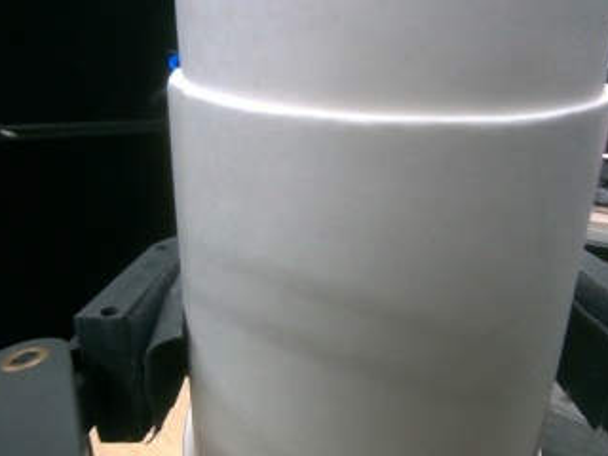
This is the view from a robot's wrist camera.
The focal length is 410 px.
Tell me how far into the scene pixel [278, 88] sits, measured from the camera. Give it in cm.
4.6
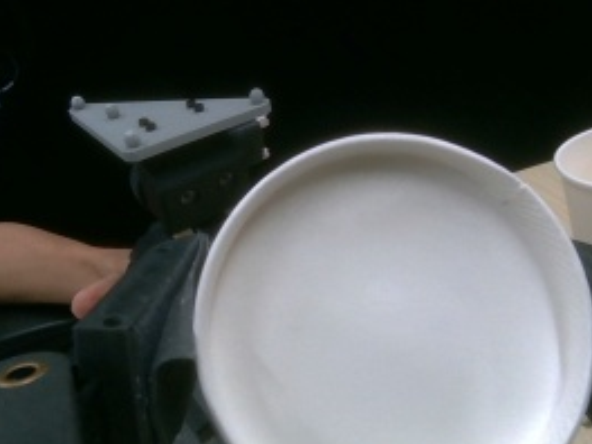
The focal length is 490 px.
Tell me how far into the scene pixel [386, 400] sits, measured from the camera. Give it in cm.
8.0
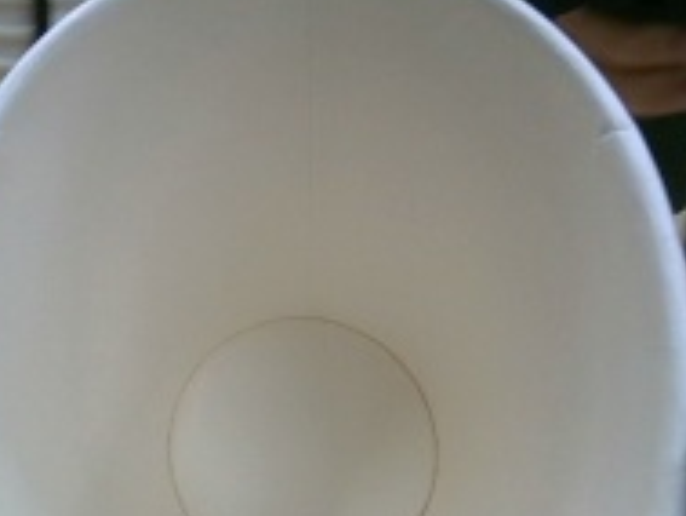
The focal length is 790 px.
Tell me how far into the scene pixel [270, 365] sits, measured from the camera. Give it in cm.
15.3
